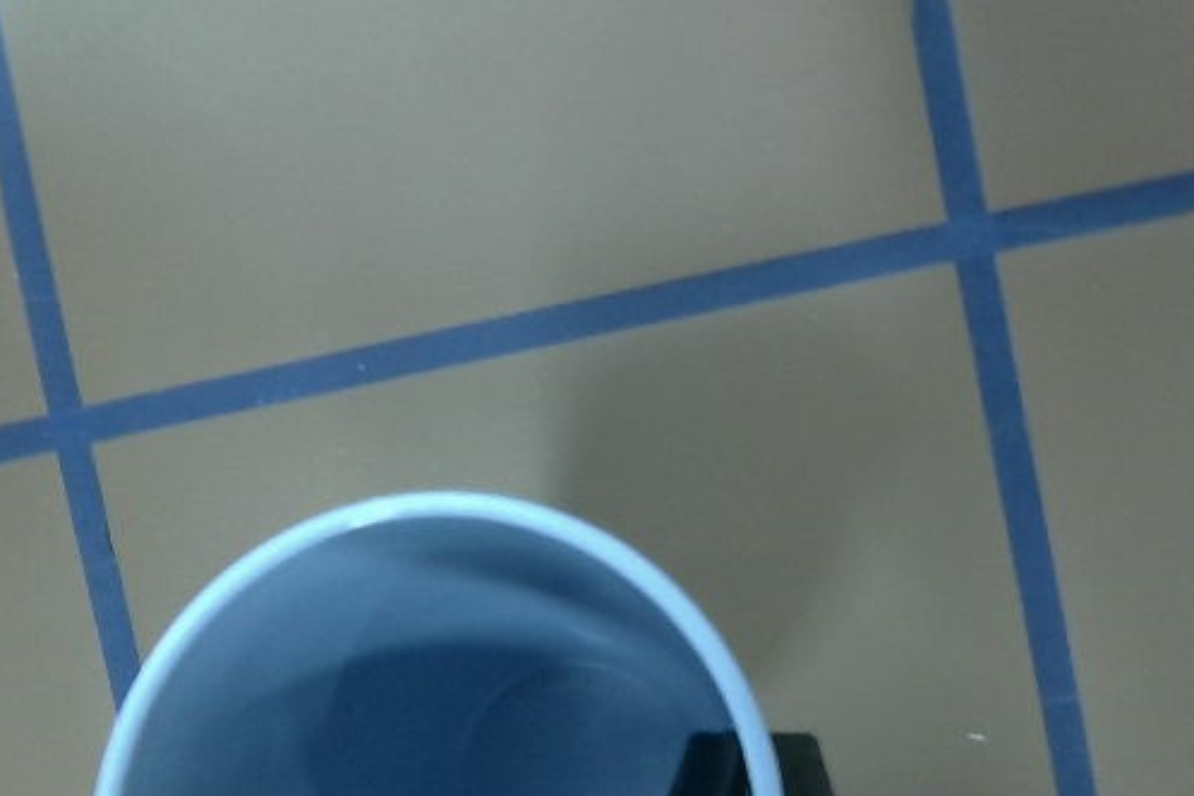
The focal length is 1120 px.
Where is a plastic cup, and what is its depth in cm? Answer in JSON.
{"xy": [456, 684], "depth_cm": 21.7}
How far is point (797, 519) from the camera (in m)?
0.286
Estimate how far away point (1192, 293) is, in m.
0.274
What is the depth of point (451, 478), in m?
0.292
